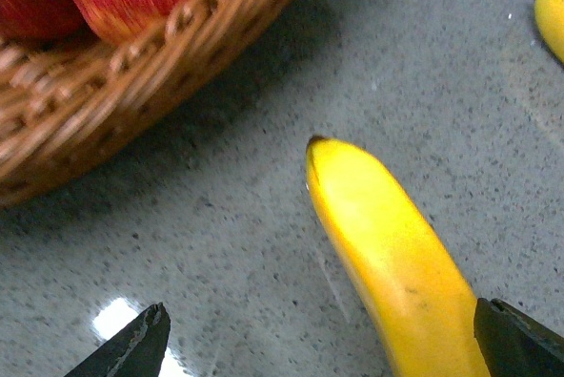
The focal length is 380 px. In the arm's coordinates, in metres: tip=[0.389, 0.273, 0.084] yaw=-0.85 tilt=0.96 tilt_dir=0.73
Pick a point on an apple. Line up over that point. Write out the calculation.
Apple: pixel (17, 15)
Spot straight below the gripper: (299, 341)
Offset right in the picture ≈ -0.119 m
Offset up in the picture ≈ 0.123 m
Picture right, in the arm's axes = (cos(yaw), sin(yaw)) = (cos(-0.85), sin(-0.85)) = (0.660, -0.751)
Picture up, in the arm's axes = (-sin(yaw), cos(yaw)) = (0.751, 0.660)
Move = offset right × picture right + offset up × picture up = -0.119 × (0.660, -0.751) + 0.123 × (0.751, 0.660) = (0.014, 0.171) m
Target = tip + move = (0.389, 0.273) + (0.014, 0.171) = (0.403, 0.444) m
Length of the move = √(0.014² + 0.171²) = 0.172 m
Lined up before the move (within 0.02 m)? 0.172 ≥ 0.02, so no
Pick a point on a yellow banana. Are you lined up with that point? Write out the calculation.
Yellow banana: pixel (419, 302)
Spot straight below the gripper: (299, 341)
Offset right in the picture ≈ 0.038 m
Offset up in the picture ≈ 0.008 m
Picture right, in the arm's axes = (cos(yaw), sin(yaw)) = (cos(-0.85), sin(-0.85)) = (0.660, -0.751)
Picture up, in the arm's axes = (-sin(yaw), cos(yaw)) = (0.751, 0.660)
Move = offset right × picture right + offset up × picture up = 0.038 × (0.660, -0.751) + 0.008 × (0.751, 0.660) = (0.031, -0.023) m
Target = tip + move = (0.389, 0.273) + (0.031, -0.023) = (0.420, 0.250) m
Length of the move = √(0.031² + (-0.023)²) = 0.039 m
Lined up (within 0.02 m)? 0.039 ≥ 0.02, so no
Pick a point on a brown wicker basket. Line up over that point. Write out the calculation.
Brown wicker basket: pixel (60, 106)
Spot straight below the gripper: (299, 341)
Offset right in the picture ≈ -0.071 m
Offset up in the picture ≈ 0.053 m
Picture right, in the arm's axes = (cos(yaw), sin(yaw)) = (cos(-0.85), sin(-0.85)) = (0.660, -0.751)
Picture up, in the arm's axes = (-sin(yaw), cos(yaw)) = (0.751, 0.660)
Move = offset right × picture right + offset up × picture up = -0.071 × (0.660, -0.751) + 0.053 × (0.751, 0.660) = (-0.007, 0.088) m
Target = tip + move = (0.389, 0.273) + (-0.007, 0.088) = (0.382, 0.361) m
Length of the move = √((-0.007)² + 0.088²) = 0.088 m
Lined up before the move (within 0.02 m)? 0.088 ≥ 0.02, so no
